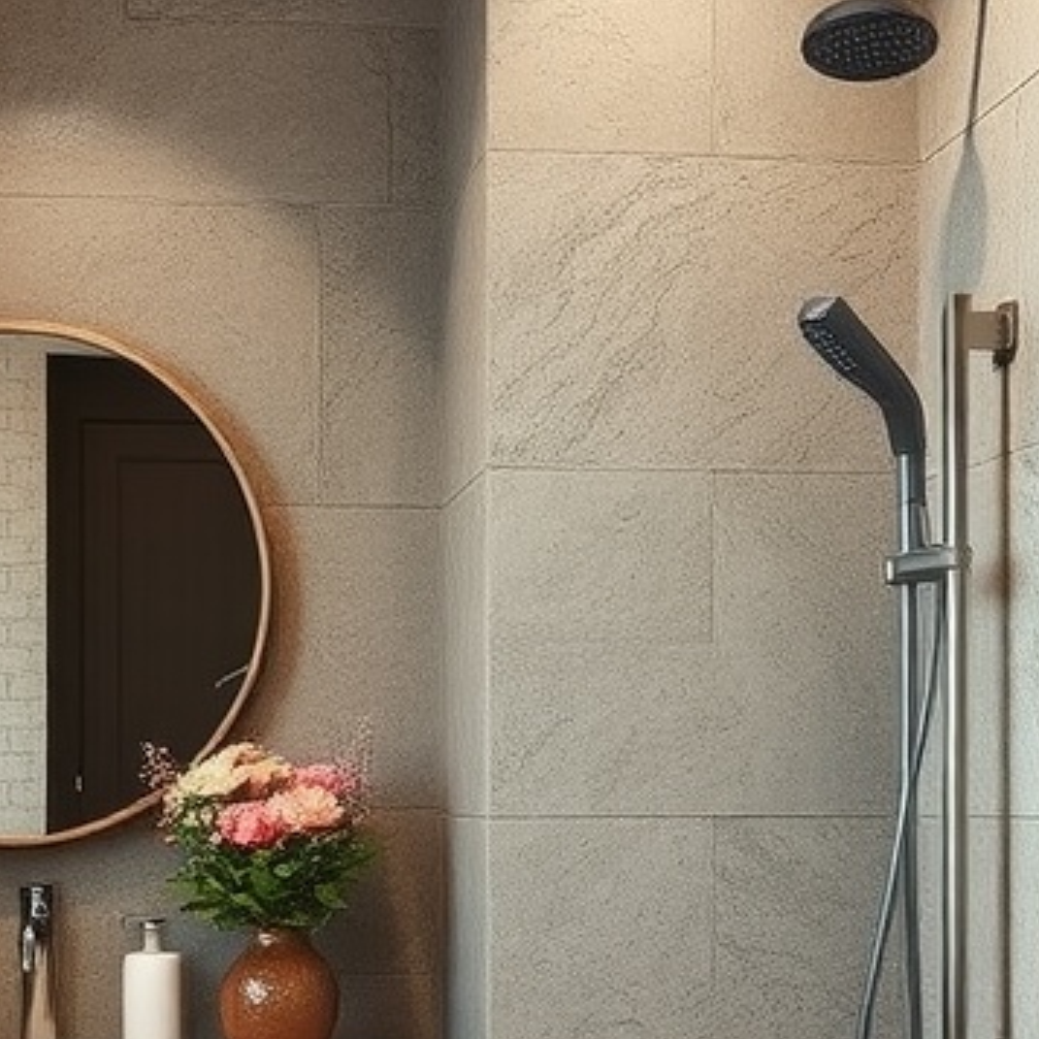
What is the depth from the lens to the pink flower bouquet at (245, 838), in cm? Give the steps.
Edges: (162, 835), (369, 835)
Physical span across the view ≈ 27.9 cm
Apparent span = 369 − 162 = 207 px
Focal length ≈ 2280 px
Depth = focal length × physical span ÷ apparent span = 2280 × 27.9 ÷ 207 = 307.3 cm
